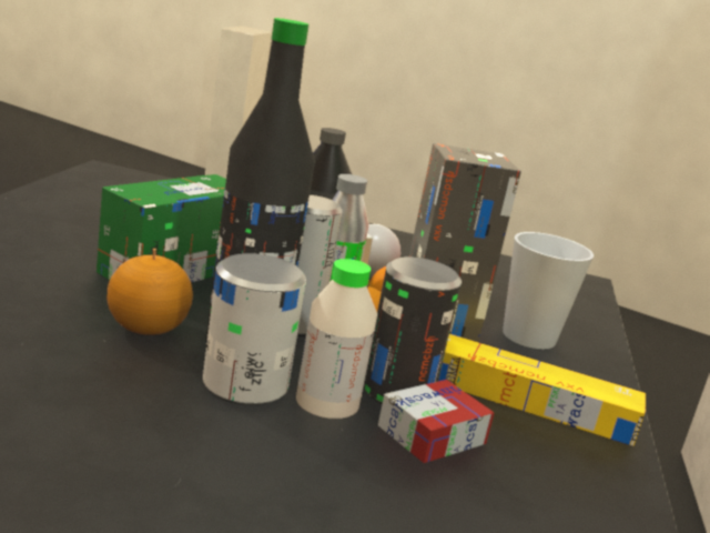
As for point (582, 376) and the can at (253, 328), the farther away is point (582, 376).
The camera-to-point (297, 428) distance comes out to 0.668 meters.
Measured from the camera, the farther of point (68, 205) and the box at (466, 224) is point (68, 205).
